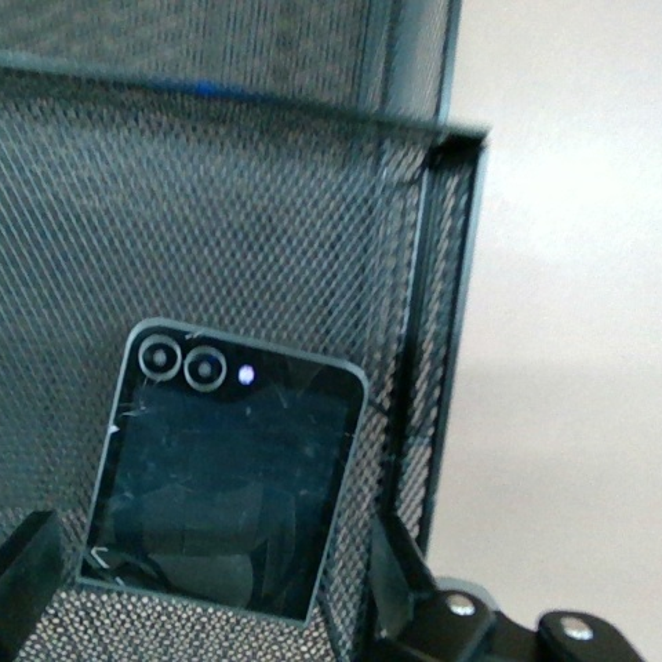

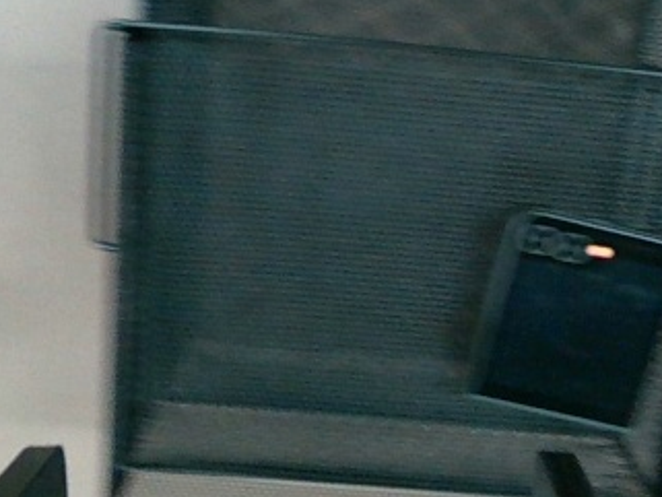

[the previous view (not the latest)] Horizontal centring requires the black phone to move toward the right.
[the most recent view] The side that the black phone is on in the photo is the right.
